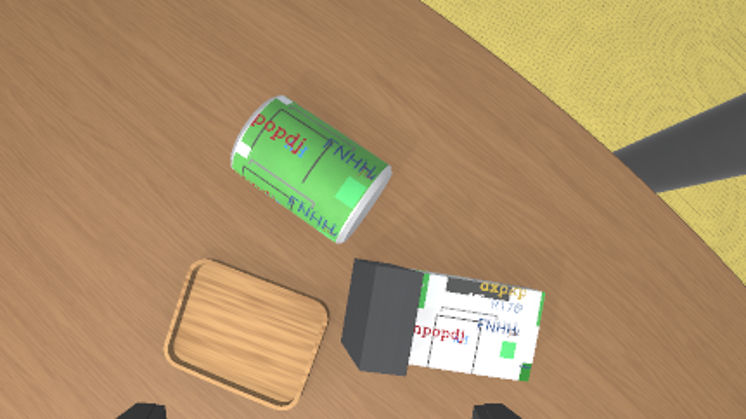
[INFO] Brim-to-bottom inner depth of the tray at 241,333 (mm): 15
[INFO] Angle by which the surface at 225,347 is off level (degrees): 0
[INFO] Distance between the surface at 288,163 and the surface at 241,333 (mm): 162
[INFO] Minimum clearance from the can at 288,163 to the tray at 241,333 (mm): 52
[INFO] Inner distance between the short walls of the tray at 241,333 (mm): 120
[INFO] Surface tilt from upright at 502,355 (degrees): 90
